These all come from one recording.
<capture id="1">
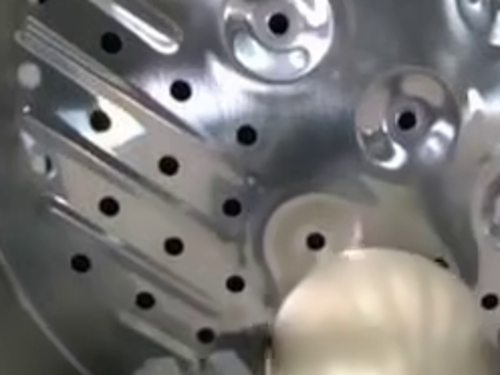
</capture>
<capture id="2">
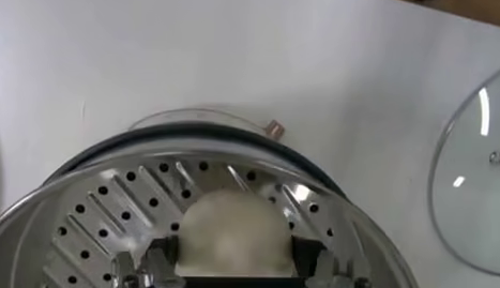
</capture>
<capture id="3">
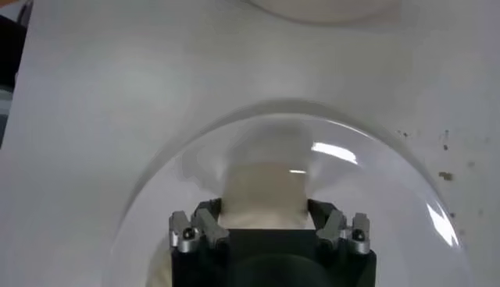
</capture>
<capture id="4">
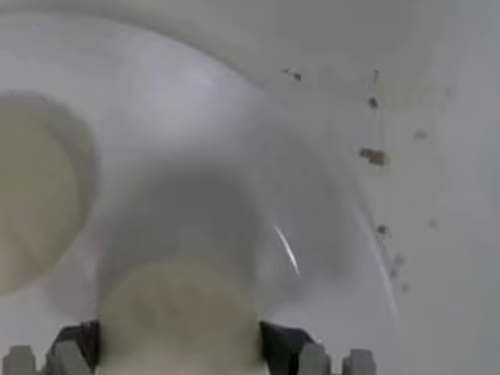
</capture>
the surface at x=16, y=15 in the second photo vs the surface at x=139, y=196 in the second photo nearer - The surface at x=139, y=196 in the second photo
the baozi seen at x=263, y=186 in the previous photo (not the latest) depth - 0.227 metres
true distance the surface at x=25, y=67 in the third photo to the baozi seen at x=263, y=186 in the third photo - 0.272 metres
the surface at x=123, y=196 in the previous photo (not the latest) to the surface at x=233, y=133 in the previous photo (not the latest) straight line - 0.126 metres
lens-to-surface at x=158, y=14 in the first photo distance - 0.206 metres
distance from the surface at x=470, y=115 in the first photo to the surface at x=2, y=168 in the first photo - 0.150 metres
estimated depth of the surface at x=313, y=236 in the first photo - 0.229 metres
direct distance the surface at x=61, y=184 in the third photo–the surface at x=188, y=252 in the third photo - 0.184 metres
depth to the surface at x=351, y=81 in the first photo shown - 0.207 metres
